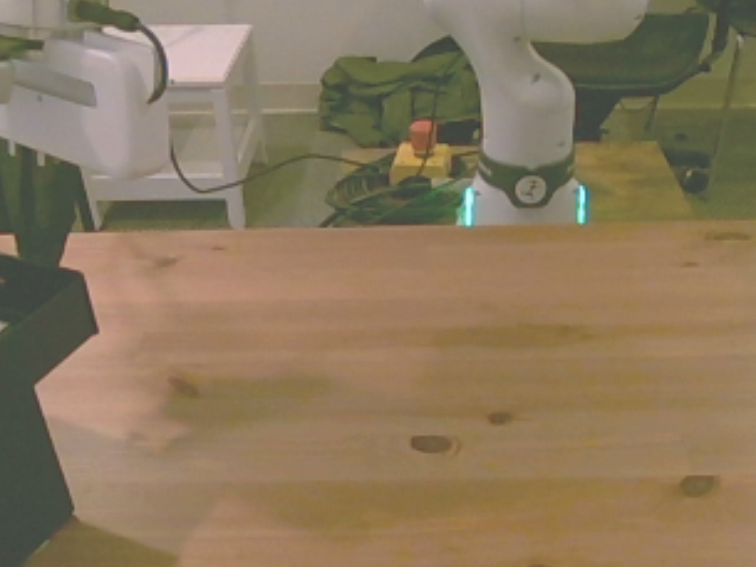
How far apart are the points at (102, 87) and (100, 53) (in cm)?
1.9
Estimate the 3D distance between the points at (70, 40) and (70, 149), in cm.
6.4
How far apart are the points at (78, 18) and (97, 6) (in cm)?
1.6
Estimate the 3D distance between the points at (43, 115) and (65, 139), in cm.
2.2
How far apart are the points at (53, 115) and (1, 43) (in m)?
0.049
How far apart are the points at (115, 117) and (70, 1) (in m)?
0.072
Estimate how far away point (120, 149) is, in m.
0.563
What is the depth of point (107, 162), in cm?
57.2
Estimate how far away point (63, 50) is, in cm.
56.4
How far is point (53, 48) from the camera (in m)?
0.568
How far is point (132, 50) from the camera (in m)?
0.554
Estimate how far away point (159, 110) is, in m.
0.571
